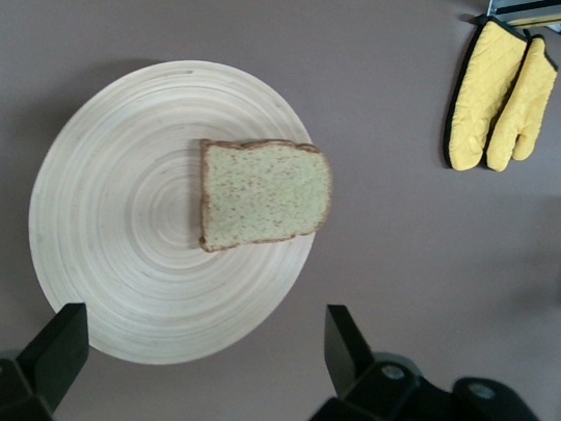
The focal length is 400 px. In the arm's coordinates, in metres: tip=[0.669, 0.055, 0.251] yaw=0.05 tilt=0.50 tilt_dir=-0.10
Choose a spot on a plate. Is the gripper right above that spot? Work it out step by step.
Plate: pixel (116, 198)
Going straight down, the gripper lands at: (99, 210)
Error right in the image: about 0.017 m
Error up in the image: about 0.009 m
Image right, in the arm's axes = (cos(yaw), sin(yaw)) = (cos(0.05), sin(0.05)) = (0.999, 0.050)
Image up, in the arm's axes = (-sin(yaw), cos(yaw)) = (-0.050, 0.999)
Move = error right * image right + error up * image up = 0.017 * (0.999, 0.050) + 0.009 * (-0.050, 0.999) = (0.017, 0.010) m
Goal = tip + move = (0.669, 0.055) + (0.017, 0.010) = (0.686, 0.065) m
Distance to move = sqrt(0.017^2 + 0.010^2) = 0.01972 m
Lined up (within 0.02 m)? 0.01972 < 0.02, so yes
